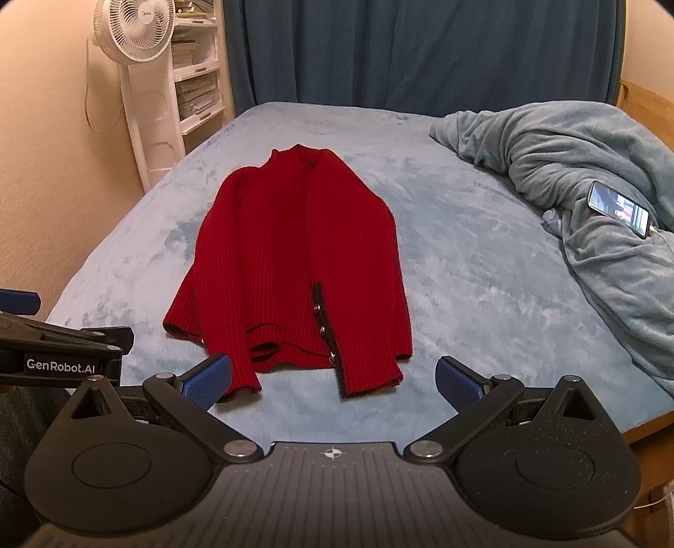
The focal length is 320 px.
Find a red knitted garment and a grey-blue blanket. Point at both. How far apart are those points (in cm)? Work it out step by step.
Red knitted garment: at (295, 253), depth: about 48.2 cm
Grey-blue blanket: at (555, 147), depth: about 57.6 cm
Difference in the image plane: about 66.2 cm
Depth difference = 57.6 - 48.2 = 9.4 cm
Straight-line distance = sqrt(difference in the image plane^2 + depth difference^2) = sqrt(66.2^2 + 9.4^2) = 66.9 cm
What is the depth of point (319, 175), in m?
0.656
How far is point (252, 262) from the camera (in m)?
0.406
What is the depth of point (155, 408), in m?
0.074
